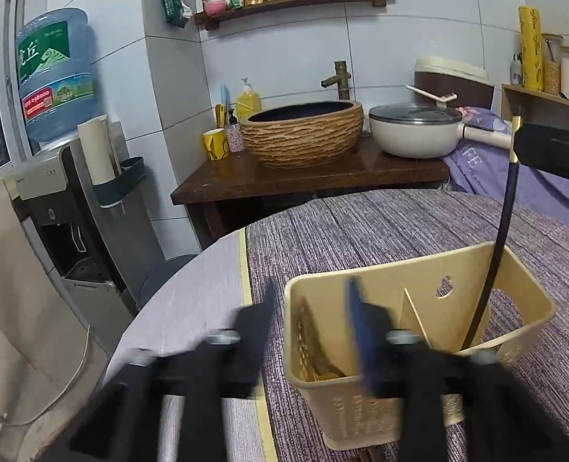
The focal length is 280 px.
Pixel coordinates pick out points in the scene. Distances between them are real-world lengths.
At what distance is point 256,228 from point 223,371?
44.0 centimetres

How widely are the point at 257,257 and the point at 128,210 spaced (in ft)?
1.947

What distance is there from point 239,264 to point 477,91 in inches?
35.74

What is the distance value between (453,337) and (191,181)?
2.703 feet

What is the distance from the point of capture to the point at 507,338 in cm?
9.1

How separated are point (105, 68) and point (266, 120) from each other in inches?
23.57

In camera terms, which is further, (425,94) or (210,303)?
(425,94)

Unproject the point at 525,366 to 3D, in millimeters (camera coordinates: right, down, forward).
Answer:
(238, 147, 181)

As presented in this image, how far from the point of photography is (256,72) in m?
0.976

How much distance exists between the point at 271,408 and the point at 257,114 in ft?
2.875

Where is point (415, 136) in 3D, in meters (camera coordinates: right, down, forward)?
(0.328, -0.236, 0.624)

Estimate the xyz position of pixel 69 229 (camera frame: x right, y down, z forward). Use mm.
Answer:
(-641, 9, 656)

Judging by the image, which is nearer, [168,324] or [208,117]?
[168,324]

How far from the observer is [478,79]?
67.2cm

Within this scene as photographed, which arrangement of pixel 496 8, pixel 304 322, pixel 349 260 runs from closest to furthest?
pixel 304 322, pixel 349 260, pixel 496 8

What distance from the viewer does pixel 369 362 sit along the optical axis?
68 millimetres

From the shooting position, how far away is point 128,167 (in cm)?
68.6

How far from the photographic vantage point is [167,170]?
81.1cm

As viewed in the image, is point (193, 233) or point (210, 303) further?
point (193, 233)

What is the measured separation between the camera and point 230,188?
2.454 feet

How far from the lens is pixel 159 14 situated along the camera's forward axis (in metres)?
0.621

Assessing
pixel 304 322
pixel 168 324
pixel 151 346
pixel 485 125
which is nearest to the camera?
pixel 304 322

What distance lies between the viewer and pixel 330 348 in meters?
0.181
